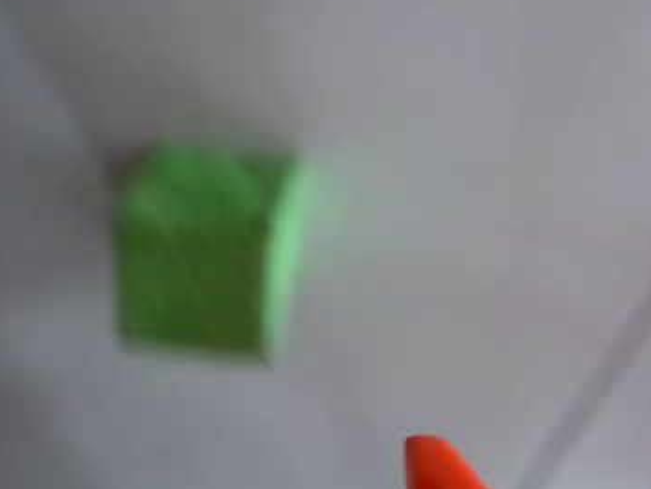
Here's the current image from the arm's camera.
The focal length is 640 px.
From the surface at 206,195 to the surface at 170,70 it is 32 millimetres.
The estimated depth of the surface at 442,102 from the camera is 142 millimetres.
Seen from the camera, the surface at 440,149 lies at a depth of 148 millimetres.
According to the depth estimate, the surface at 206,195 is 140 millimetres from the camera.
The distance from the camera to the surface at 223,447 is 206 millimetres.
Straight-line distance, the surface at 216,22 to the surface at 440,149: 58 millimetres.
